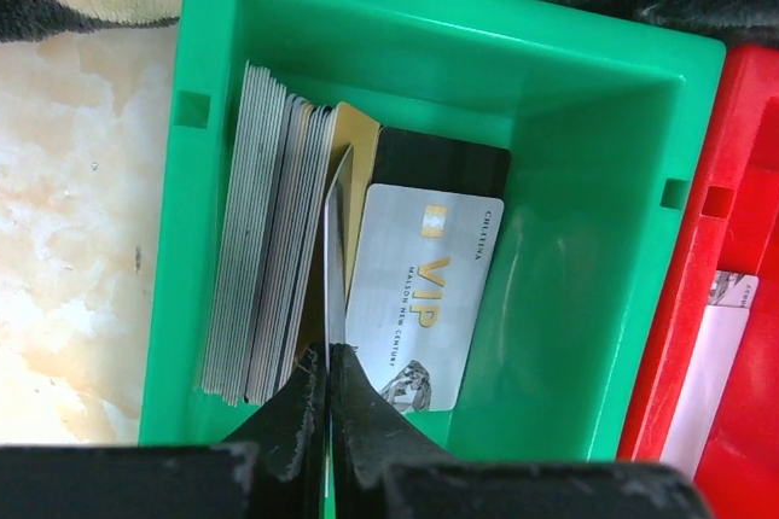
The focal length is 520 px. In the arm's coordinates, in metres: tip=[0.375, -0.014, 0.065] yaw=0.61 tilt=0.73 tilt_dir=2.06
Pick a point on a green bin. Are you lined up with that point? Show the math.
Green bin: at (557, 83)
Spot straight below the gripper: (315, 323)
Error right in the image ≈ 0.055 m
Error up in the image ≈ 0.074 m
Image right, in the arm's axes = (cos(yaw), sin(yaw)) = (cos(0.61), sin(0.61)) = (0.820, 0.573)
Image up, in the arm's axes = (-sin(yaw), cos(yaw)) = (-0.573, 0.820)
Move = error right × image right + error up × image up = 0.055 × (0.820, 0.573) + 0.074 × (-0.573, 0.820) = (0.003, 0.092) m
New position = tip + move = (0.375, -0.014) + (0.003, 0.092) = (0.378, 0.078) m
Distance to move = √(0.003² + 0.092²) = 0.092 m
Lined up (within 0.02 m)? 0.092 ≥ 0.02, so no
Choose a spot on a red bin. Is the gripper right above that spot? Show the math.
Red bin: at (756, 229)
Spot straight below the gripper: (315, 323)
Error right in the image ≈ 0.180 m
Error up in the image ≈ 0.036 m
Image right, in the arm's axes = (cos(yaw), sin(yaw)) = (cos(0.61), sin(0.61)) = (0.820, 0.573)
Image up, in the arm's axes = (-sin(yaw), cos(yaw)) = (-0.573, 0.820)
Move = error right × image right + error up × image up = 0.180 × (0.820, 0.573) + 0.036 × (-0.573, 0.820) = (0.127, 0.133) m
New position = tip + move = (0.375, -0.014) + (0.127, 0.133) = (0.502, 0.119) m
Distance to move = √(0.127² + 0.133²) = 0.184 m
Lined up (within 0.02 m)? 0.184 ≥ 0.02, so no
